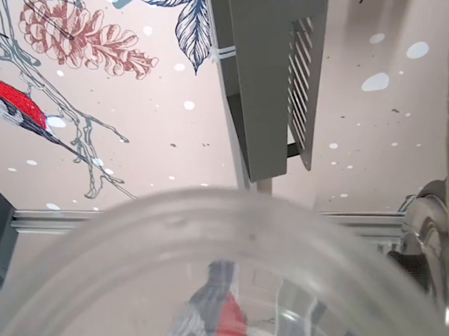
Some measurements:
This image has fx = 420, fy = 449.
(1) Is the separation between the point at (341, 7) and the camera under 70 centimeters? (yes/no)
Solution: Yes.
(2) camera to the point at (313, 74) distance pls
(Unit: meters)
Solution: About 0.311 meters.
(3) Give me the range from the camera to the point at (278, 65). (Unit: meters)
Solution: About 0.293 meters.
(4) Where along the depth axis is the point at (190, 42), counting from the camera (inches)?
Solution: About 20.1 inches.
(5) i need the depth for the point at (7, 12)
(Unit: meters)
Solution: About 0.493 meters.
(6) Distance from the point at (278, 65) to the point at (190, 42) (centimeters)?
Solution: About 24.4 centimeters.
